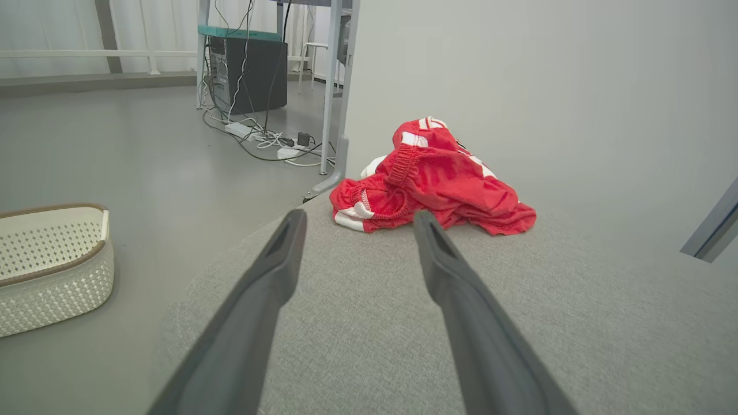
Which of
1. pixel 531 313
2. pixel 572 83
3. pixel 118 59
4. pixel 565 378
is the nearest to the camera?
pixel 565 378

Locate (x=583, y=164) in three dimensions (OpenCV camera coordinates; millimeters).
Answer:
(515, -85, 663)

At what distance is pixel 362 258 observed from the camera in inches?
11.48

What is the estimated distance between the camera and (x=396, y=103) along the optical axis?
2.906 ft

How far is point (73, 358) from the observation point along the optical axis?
0.484 meters

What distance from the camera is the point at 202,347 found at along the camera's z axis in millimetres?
57

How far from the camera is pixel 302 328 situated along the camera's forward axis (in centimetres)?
22.4

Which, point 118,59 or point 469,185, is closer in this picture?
point 469,185

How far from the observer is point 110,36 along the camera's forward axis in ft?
7.527

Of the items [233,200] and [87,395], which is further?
[233,200]

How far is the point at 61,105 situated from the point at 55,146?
3.026ft

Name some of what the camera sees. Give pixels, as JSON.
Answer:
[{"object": "white perforated basket", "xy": [52, 259]}]

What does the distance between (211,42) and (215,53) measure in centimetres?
6.6

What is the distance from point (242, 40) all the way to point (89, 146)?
100.5 centimetres

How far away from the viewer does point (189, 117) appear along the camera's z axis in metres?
1.834

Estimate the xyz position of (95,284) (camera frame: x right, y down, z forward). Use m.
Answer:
(-0.557, 0.172, 0.549)

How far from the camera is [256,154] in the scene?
1.443 meters

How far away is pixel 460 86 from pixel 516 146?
21.8cm
